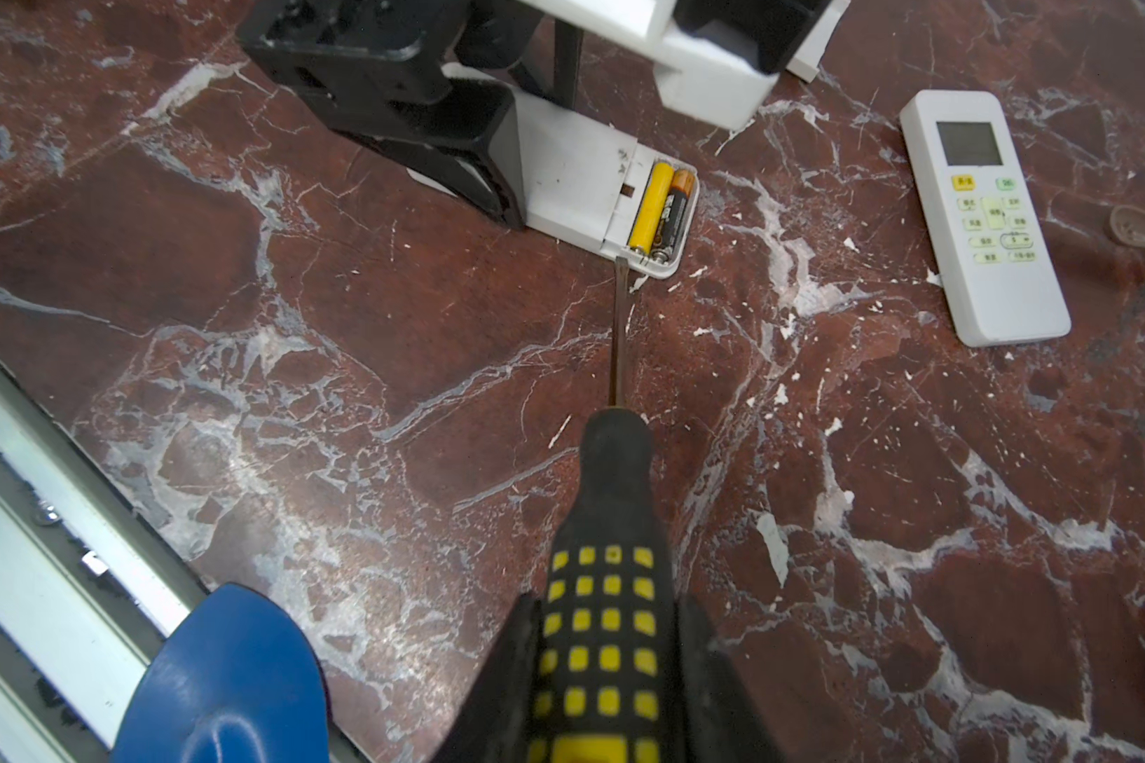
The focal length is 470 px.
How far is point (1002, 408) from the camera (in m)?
0.238
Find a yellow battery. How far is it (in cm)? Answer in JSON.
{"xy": [651, 207], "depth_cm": 21.2}
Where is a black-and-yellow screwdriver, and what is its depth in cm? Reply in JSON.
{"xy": [605, 578], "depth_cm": 7.2}
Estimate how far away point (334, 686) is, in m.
0.167
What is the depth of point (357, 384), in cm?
19.2
